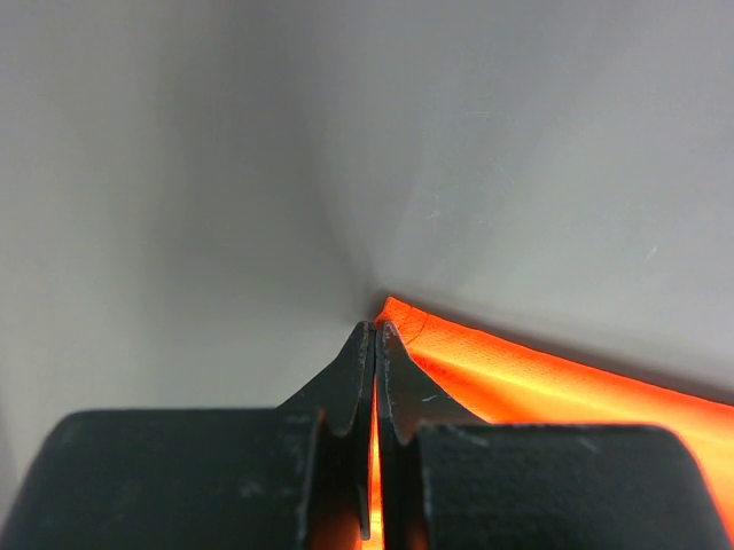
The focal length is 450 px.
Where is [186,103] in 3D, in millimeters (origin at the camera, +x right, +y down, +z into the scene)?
(-48, -44, 114)

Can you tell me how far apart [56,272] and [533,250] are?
150mm

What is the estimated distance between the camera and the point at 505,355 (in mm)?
159

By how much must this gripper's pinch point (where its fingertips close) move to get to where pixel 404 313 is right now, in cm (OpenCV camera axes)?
(1.0, -0.7, 0.1)

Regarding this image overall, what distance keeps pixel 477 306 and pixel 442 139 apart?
60 mm

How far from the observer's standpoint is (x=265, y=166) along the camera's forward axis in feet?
0.406

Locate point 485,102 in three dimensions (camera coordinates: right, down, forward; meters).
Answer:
(0.030, -0.046, 0.119)

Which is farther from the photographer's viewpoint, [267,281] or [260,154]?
[267,281]

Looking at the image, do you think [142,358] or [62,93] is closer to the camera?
[62,93]

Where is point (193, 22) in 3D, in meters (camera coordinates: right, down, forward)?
(-0.042, -0.060, 0.104)

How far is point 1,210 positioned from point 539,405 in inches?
7.22

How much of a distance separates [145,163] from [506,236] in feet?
0.352

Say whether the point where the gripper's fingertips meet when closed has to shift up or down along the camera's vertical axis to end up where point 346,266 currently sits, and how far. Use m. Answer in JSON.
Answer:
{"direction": "up", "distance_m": 0.022}

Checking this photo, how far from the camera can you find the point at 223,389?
16.9 centimetres

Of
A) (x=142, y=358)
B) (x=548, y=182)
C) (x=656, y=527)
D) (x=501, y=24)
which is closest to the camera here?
(x=656, y=527)

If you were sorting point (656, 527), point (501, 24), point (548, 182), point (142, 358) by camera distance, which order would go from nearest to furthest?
point (656, 527) → point (501, 24) → point (548, 182) → point (142, 358)

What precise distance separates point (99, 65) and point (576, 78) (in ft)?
0.395

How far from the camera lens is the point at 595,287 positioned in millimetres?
154

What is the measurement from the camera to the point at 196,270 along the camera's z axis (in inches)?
5.51

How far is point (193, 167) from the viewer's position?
122 millimetres

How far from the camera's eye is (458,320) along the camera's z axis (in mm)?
158

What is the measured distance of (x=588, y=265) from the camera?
0.149 meters

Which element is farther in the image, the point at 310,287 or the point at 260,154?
the point at 310,287

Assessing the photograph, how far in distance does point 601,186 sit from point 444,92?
57 mm

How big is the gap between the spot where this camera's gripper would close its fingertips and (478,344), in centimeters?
3.7

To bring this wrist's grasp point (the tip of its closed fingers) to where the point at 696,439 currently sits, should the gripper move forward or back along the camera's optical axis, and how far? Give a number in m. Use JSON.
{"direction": "forward", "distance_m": 0.030}

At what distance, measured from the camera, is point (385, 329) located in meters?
0.134
